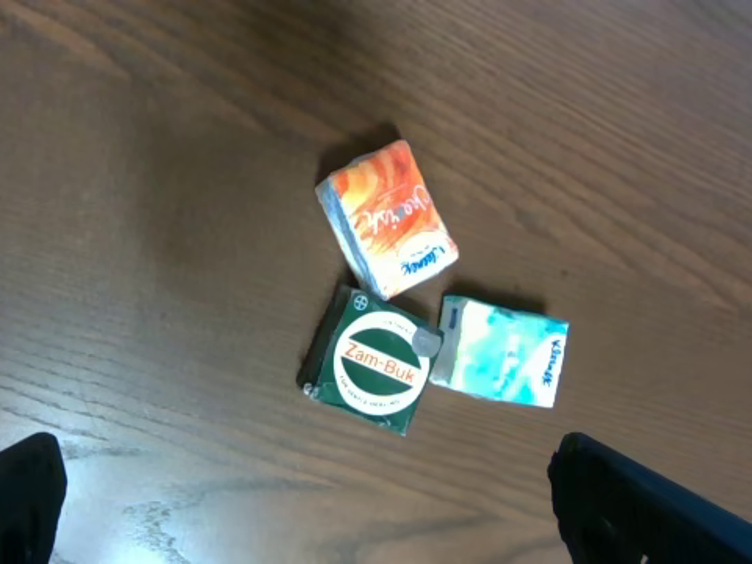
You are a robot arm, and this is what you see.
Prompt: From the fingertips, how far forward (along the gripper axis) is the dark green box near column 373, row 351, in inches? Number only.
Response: 6.2

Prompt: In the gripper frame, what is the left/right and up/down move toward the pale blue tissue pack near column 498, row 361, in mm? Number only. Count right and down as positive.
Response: (111, 94)

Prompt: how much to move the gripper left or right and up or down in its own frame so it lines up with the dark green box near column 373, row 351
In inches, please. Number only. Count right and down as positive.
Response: (1.5, 3.2)

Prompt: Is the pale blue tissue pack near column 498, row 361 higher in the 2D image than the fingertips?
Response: yes

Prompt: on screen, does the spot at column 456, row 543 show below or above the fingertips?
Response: below

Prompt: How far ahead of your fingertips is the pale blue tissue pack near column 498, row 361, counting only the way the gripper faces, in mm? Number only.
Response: 169

